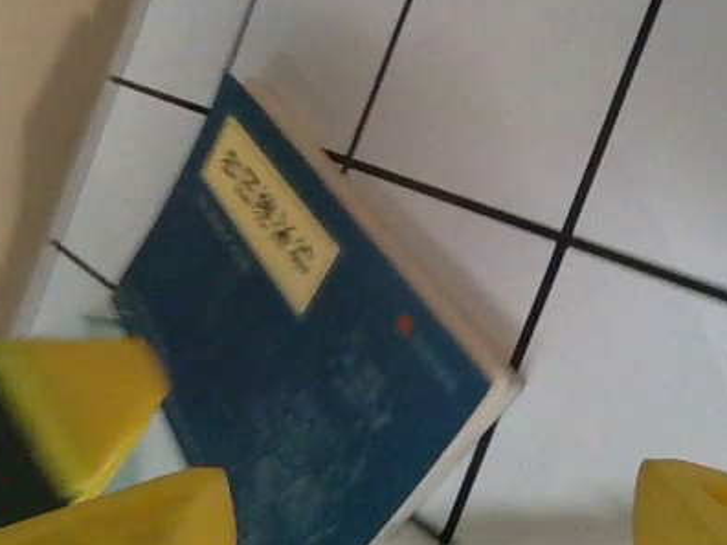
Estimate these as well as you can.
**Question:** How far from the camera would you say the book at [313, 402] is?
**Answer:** 10.1 inches.

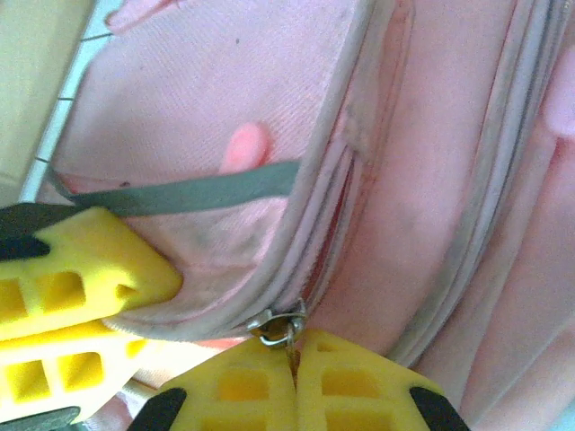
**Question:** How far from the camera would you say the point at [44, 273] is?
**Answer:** 3.5 inches.

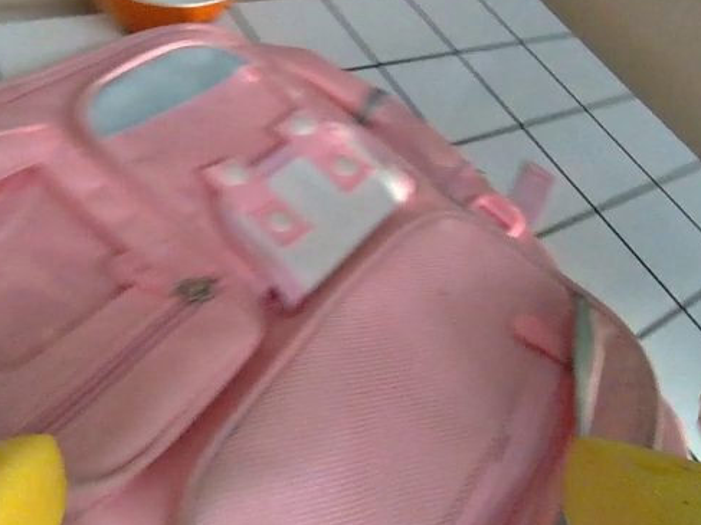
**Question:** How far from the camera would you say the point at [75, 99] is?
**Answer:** 10.7 inches.

